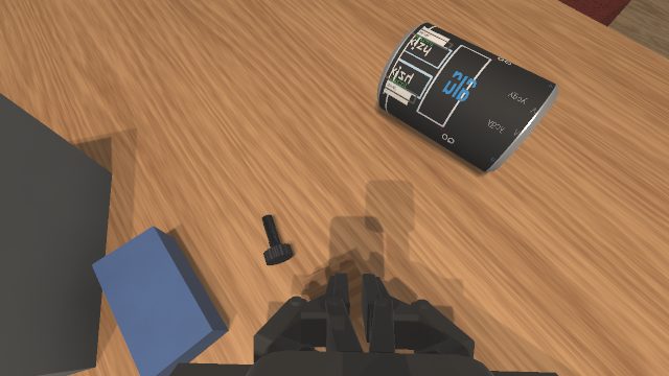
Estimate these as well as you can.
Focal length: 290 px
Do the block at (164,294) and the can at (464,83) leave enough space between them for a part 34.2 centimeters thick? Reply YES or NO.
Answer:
NO
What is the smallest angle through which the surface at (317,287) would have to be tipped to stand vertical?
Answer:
about 90°
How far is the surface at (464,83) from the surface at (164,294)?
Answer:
about 23.2 centimeters
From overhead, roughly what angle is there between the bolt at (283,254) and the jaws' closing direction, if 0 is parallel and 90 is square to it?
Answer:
about 67°
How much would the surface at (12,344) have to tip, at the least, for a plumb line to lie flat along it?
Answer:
about 0°
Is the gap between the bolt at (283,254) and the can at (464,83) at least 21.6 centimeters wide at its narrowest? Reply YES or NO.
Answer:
NO
